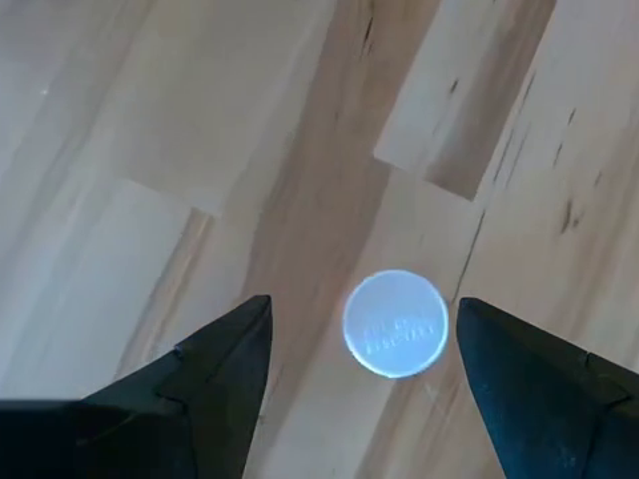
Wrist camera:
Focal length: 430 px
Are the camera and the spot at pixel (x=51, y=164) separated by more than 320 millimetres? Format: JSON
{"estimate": false}
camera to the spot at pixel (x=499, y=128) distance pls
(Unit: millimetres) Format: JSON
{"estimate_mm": 175}
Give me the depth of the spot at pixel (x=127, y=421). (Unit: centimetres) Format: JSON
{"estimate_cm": 4.2}
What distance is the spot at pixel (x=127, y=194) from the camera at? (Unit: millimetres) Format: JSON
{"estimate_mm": 176}
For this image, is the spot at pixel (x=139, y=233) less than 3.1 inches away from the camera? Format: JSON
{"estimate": false}
